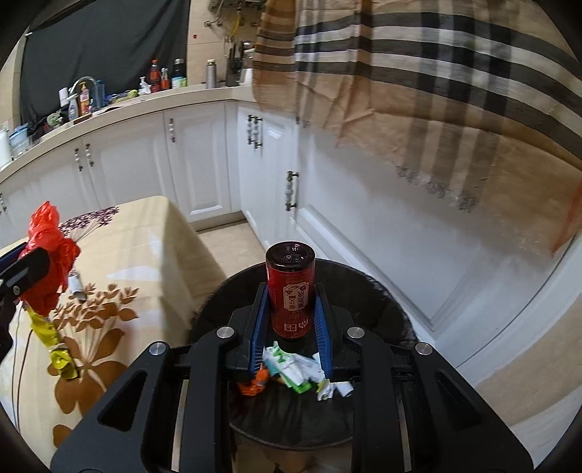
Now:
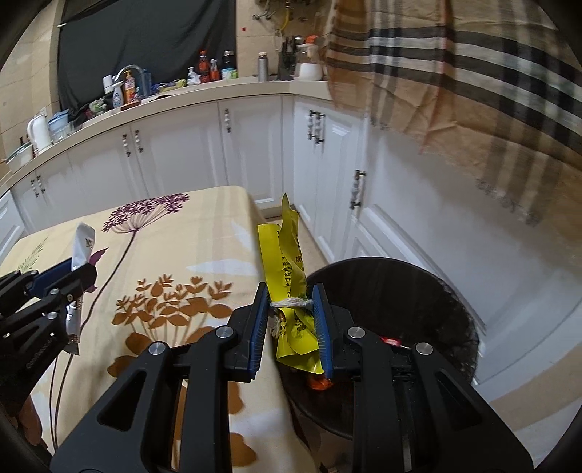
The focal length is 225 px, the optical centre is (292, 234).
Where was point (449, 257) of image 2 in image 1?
[383, 252]
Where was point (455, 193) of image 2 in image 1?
[383, 185]
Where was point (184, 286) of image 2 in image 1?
[102, 293]
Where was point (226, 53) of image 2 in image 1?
[177, 61]
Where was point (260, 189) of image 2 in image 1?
[208, 196]
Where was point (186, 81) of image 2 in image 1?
[137, 91]
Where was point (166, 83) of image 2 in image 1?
[118, 94]
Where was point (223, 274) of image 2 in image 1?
[133, 281]
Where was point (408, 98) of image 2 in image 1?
[325, 91]
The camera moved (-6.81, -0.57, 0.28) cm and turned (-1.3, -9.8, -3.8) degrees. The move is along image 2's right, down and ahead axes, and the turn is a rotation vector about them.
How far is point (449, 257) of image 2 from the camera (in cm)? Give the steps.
In image 1: (383, 252)
Lens distortion: too large to triangulate
Depth by eye ≈ 33.4 cm
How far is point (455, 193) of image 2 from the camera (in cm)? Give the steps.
In image 1: (383, 185)
Lens distortion: too large to triangulate
Depth by eye ≈ 29.8 cm
